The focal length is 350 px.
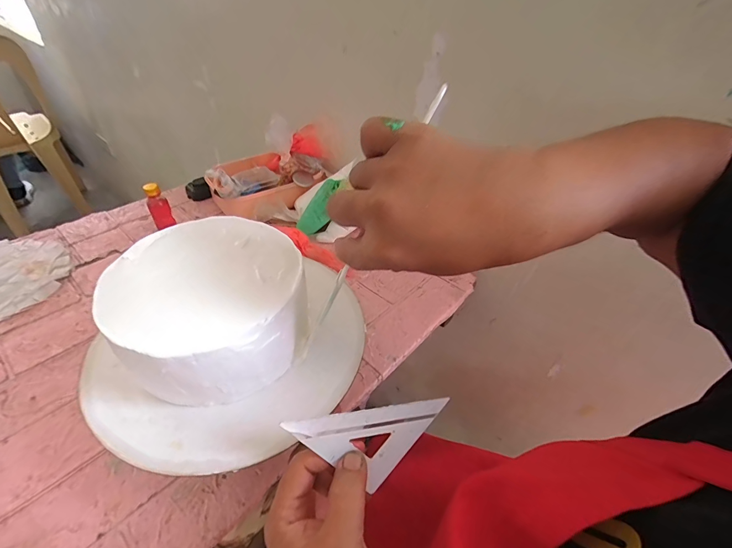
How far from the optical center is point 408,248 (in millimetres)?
181

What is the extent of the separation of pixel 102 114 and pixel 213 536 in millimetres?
1859

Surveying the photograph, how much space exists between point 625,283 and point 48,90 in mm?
2478

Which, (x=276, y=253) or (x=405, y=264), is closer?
(x=405, y=264)

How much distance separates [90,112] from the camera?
5.361 feet

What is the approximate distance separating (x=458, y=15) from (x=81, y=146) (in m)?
2.34

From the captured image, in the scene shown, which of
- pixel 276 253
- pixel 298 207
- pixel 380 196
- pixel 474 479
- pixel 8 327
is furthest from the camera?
pixel 298 207

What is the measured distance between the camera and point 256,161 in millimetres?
703

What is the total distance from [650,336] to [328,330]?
43.2 centimetres

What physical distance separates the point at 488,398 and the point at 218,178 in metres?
0.67

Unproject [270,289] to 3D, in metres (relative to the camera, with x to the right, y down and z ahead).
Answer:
(-0.073, 0.012, 0.269)

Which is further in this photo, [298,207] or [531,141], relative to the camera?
[298,207]

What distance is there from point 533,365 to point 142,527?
1.888 feet

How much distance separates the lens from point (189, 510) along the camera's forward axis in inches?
12.43

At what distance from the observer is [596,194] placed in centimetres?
19.4

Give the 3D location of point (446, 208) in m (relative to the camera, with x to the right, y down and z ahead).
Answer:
(0.040, -0.032, 0.174)

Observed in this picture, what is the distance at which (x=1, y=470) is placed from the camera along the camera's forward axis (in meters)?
0.33

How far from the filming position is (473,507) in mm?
228

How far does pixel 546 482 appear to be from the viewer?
227 millimetres

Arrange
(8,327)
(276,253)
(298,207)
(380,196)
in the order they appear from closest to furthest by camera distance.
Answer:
(380,196) < (276,253) < (8,327) < (298,207)

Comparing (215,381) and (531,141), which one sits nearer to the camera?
(215,381)

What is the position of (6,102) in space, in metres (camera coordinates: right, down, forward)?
(-1.927, -0.921, 1.890)

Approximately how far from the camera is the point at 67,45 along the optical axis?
1.44 meters
